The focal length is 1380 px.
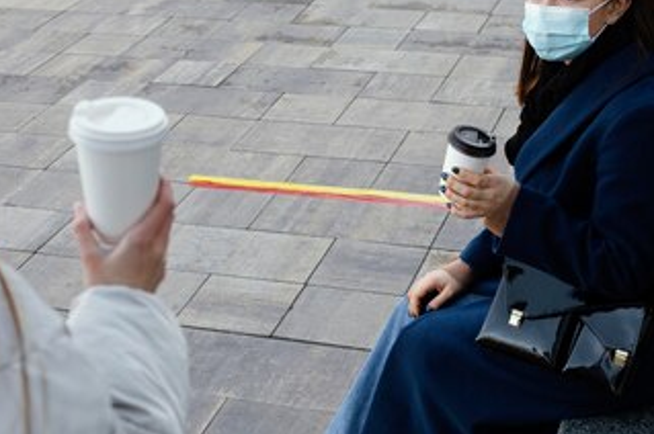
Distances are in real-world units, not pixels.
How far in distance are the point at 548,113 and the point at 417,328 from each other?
2.25 feet

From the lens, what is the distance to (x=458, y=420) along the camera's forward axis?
3.74 metres

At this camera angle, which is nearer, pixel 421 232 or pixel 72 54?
pixel 421 232

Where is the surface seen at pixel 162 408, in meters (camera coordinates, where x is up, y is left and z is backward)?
(-0.24, 0.20, -1.68)

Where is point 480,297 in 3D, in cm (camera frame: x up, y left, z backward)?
(-23, -44, -394)

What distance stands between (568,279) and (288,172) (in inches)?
138

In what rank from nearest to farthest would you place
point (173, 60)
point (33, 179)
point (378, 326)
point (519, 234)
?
point (519, 234)
point (378, 326)
point (33, 179)
point (173, 60)

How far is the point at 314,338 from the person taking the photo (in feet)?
17.1

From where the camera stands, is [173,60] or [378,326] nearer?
[378,326]

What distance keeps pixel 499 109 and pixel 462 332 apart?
155 inches

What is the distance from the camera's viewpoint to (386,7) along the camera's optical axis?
31.6 feet

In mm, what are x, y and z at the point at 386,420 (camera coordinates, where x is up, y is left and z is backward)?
(-574, -167, -3865)

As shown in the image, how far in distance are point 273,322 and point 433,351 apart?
1682 millimetres

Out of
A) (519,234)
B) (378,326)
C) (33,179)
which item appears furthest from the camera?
(33,179)

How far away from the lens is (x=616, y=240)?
11.0 feet

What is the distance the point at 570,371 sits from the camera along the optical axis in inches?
141

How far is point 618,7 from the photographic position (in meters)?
3.60

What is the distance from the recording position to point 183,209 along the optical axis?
6442 mm

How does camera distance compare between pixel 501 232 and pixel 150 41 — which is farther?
pixel 150 41

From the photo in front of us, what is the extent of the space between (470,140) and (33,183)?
386cm

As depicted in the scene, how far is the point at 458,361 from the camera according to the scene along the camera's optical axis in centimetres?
372

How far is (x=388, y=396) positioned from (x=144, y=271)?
84.4 inches

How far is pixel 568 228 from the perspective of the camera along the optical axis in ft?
11.2
